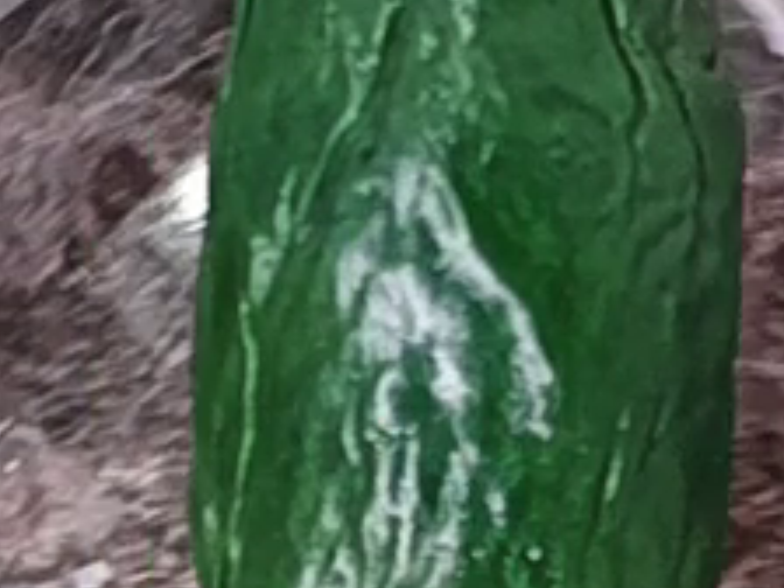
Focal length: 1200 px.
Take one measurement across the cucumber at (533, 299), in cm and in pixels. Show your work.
True size ≈ 3.5 cm
Edges: (201, 288), (736, 306)
Apparent size = √((736 − 201)² + (306 − 288)²) = 535 px
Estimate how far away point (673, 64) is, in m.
0.08
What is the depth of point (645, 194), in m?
0.07
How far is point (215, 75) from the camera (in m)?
0.21
